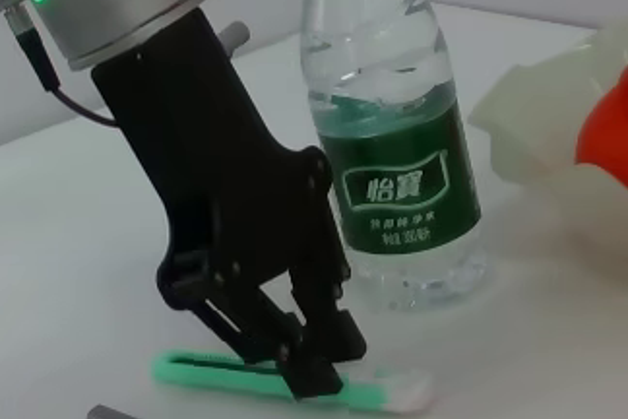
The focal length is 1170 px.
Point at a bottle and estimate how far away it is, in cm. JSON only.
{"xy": [376, 64], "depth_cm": 45.8}
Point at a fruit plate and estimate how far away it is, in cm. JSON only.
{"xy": [535, 113], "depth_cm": 54.9}
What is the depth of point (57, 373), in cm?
53.3
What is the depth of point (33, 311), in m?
0.60
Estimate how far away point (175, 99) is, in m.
0.39
